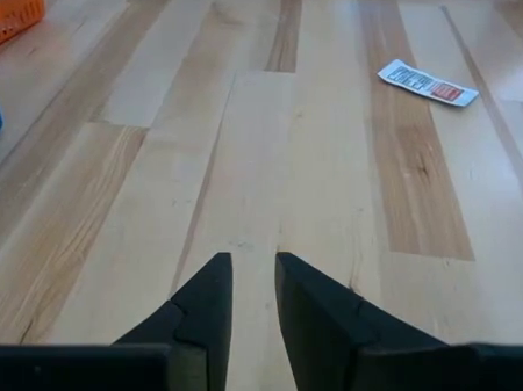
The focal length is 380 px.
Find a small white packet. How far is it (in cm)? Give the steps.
Pixel: (398, 73)
Edges: (384, 67), (469, 102)
Size in pixels = √((469 − 384)² + (102 − 67)²) = 92 px
True size ≈ 6.5 cm
Distance from the camera = focal length × true size / size in pixels = 380 × 6.5 / 92 = 26.8 cm
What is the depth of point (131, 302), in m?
0.167
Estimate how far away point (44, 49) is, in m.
0.326
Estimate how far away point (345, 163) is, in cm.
22.2
